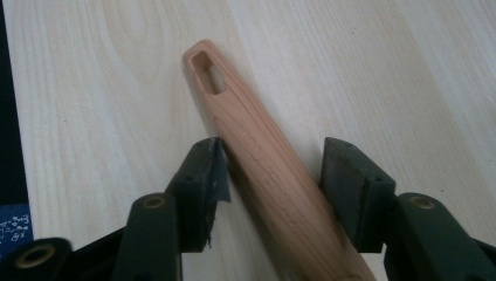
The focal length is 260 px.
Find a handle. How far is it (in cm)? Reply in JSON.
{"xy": [290, 201], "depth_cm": 9.3}
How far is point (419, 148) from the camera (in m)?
0.113
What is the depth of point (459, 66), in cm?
12.0
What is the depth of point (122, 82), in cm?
12.1
